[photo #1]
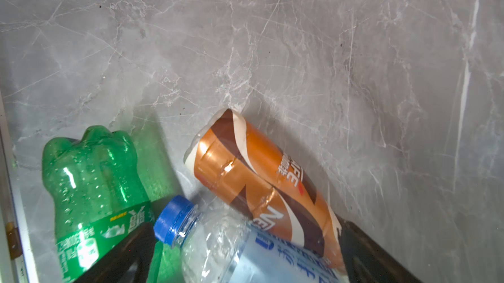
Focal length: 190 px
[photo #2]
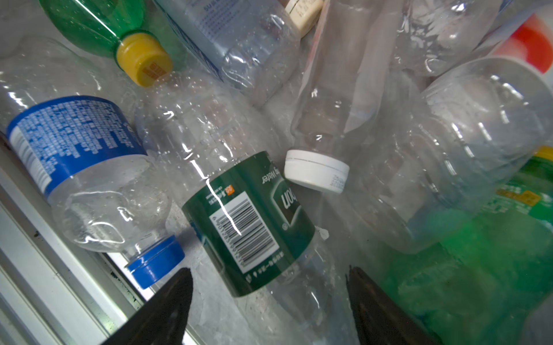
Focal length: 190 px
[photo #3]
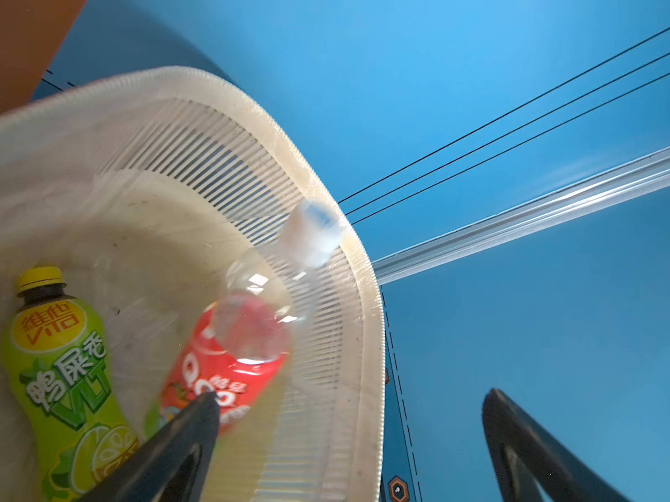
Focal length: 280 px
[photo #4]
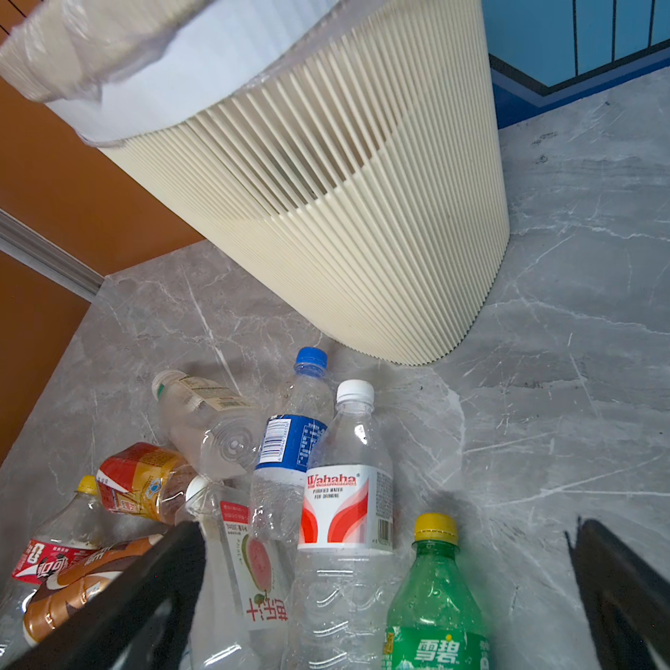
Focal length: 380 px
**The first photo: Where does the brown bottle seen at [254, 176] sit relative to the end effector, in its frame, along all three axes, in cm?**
Right 0.7 centimetres, up 0.1 centimetres, forward 3.7 centimetres

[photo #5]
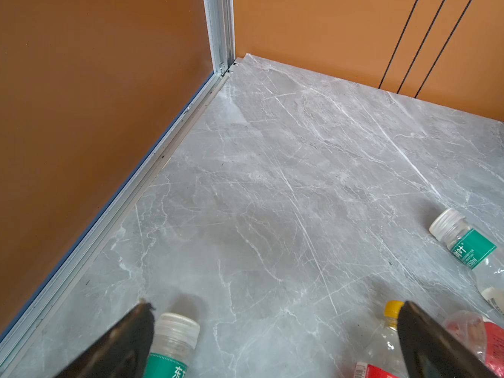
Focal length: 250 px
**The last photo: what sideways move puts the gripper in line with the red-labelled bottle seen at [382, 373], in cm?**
Right 8.3 centimetres

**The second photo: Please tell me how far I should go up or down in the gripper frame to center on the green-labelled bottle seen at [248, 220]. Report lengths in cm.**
Up 2.2 centimetres

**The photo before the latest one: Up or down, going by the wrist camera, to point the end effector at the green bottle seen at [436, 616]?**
Down

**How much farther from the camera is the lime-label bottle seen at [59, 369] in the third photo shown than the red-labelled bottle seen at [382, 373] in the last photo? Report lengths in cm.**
4.6 centimetres

